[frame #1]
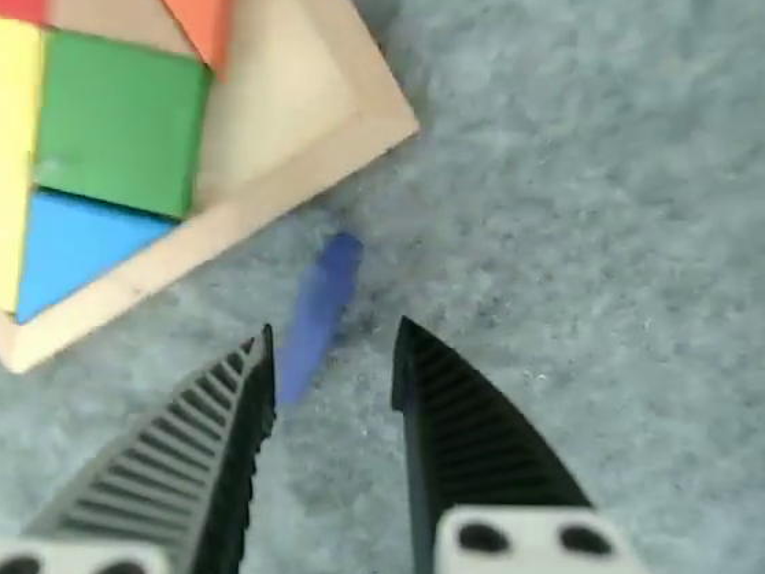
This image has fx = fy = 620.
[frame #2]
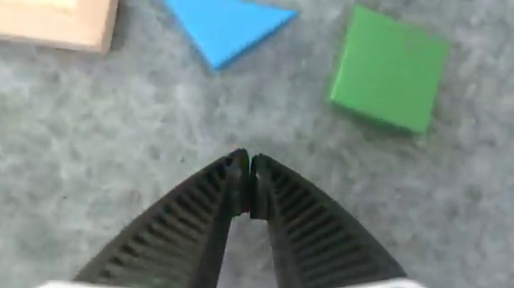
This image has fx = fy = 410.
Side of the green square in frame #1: left.
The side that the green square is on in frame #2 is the right.
